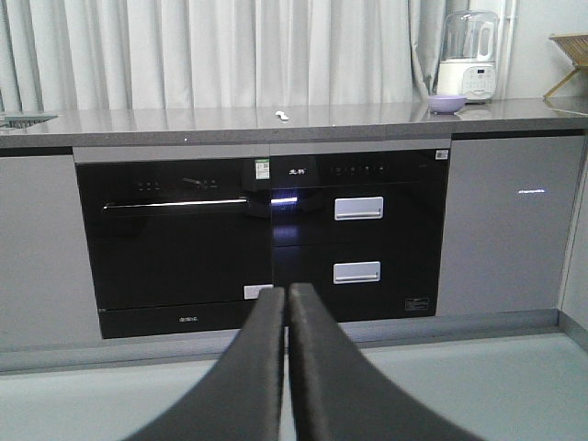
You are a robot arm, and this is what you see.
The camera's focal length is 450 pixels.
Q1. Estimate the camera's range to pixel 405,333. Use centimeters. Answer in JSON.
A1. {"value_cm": 171.8}

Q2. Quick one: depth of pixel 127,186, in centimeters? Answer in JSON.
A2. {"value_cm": 142.6}

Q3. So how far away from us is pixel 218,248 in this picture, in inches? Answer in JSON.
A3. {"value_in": 61.2}

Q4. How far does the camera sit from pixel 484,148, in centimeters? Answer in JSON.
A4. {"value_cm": 150.1}

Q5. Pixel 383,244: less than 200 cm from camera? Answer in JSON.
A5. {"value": true}

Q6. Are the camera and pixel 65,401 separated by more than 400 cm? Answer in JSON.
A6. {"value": false}

